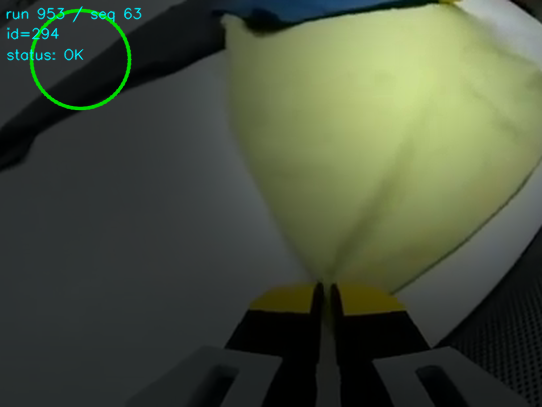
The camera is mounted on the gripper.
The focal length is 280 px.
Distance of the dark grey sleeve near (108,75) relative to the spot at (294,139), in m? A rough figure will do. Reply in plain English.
About 0.19 meters, straight-line.
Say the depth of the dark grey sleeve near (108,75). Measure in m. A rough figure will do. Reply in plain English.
Its depth is about 0.21 meters.
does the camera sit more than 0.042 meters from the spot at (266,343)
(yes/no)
yes
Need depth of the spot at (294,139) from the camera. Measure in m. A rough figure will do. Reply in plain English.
I'd say 0.16 meters.
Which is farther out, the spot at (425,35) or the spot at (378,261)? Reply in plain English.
Farther: the spot at (425,35)
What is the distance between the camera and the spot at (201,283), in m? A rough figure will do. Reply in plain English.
The spot at (201,283) sits about 0.13 meters away.
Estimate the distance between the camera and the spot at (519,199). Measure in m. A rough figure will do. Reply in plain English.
About 0.14 meters from the camera.
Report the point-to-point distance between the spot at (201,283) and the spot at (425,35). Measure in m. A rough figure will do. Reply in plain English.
My estimate is 0.30 meters.
